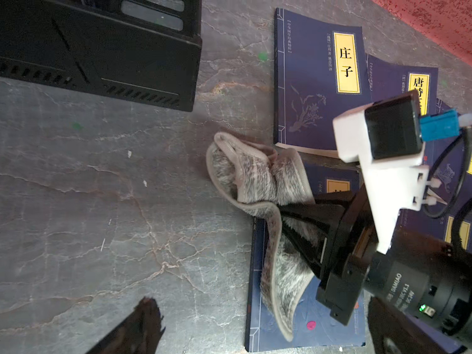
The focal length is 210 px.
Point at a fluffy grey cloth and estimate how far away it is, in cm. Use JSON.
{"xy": [261, 180], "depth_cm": 19.3}
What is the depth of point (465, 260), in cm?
15.2
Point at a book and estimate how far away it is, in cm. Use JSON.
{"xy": [320, 76], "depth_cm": 28.5}
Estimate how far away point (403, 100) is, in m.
0.113
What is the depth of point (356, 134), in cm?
13.1
